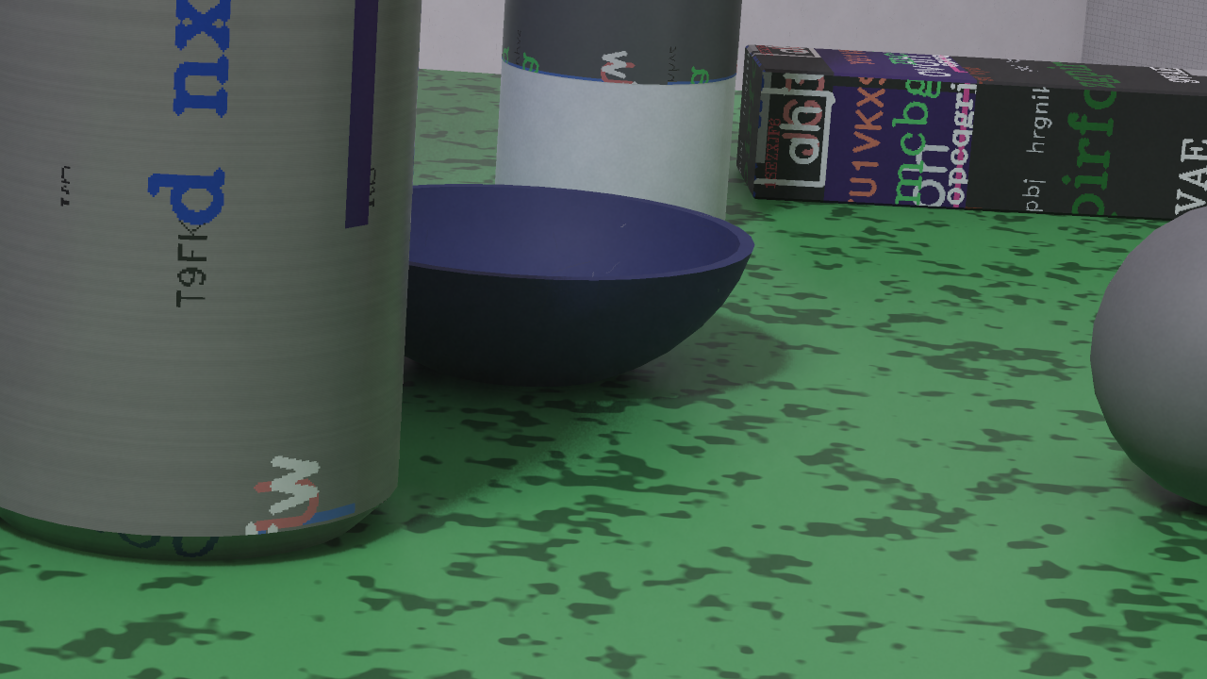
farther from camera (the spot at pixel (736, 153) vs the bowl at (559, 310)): the spot at pixel (736, 153)
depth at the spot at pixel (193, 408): 471 mm
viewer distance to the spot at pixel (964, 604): 487 mm
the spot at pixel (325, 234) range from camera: 474 mm
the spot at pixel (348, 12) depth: 467 mm
